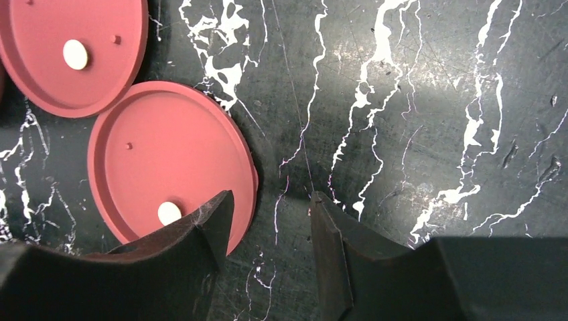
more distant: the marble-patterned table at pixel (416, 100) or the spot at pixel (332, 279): The marble-patterned table at pixel (416, 100)
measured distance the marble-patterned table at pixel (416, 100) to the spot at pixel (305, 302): 164 mm
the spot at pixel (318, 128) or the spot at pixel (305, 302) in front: The spot at pixel (318, 128)
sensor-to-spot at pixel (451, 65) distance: 161 mm
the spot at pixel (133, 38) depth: 205 mm
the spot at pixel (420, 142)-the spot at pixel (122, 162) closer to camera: The spot at pixel (420, 142)
